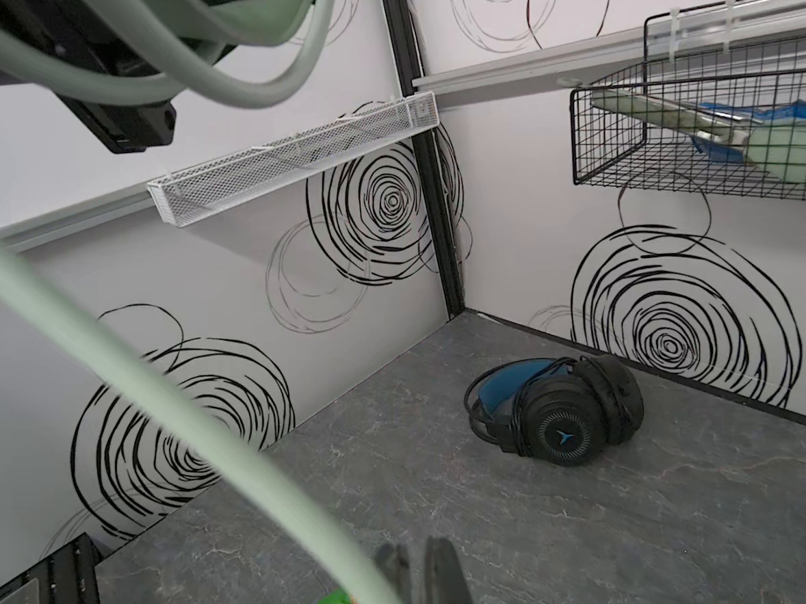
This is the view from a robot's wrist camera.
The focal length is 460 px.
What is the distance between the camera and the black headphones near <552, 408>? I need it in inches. 20.7 inches or so.
